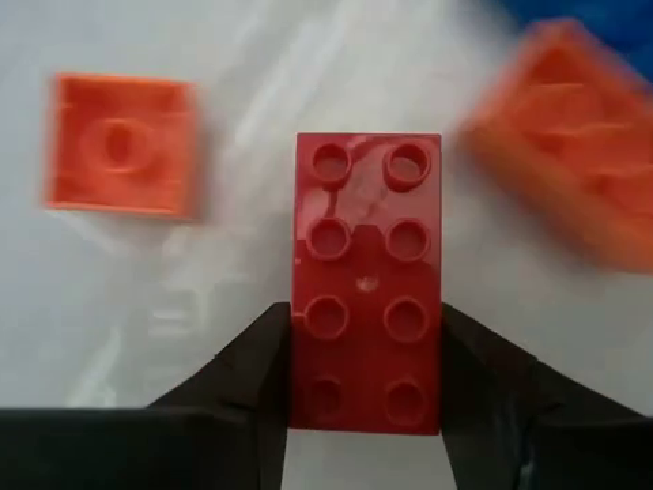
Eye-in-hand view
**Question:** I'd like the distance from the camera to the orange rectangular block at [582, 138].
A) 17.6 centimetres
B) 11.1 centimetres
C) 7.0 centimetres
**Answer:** B

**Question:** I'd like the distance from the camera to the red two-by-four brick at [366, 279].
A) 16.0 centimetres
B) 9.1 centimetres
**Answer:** B

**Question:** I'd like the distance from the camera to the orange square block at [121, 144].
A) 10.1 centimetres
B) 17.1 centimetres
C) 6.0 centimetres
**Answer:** A

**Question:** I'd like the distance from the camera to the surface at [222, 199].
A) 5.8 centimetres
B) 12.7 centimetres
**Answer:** B

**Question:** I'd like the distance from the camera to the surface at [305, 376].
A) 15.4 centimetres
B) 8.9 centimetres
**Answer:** B

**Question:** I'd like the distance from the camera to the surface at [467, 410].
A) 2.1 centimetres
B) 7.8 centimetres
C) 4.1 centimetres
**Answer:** B

